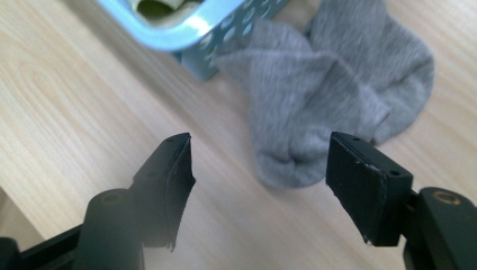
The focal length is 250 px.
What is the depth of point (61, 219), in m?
0.175
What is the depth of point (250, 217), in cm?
16.5
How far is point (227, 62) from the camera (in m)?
0.154
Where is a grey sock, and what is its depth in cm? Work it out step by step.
Location: (318, 95)
Edge pixels: (251, 115), (425, 49)
Size in pixels = √((425 − 251)² + (115 − 49)²) = 186 px
True size ≈ 12.6 cm
Distance = focal length × true size / size in pixels = 250 × 12.6 / 186 = 16.9 cm
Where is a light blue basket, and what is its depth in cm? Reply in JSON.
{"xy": [221, 19], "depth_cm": 9.0}
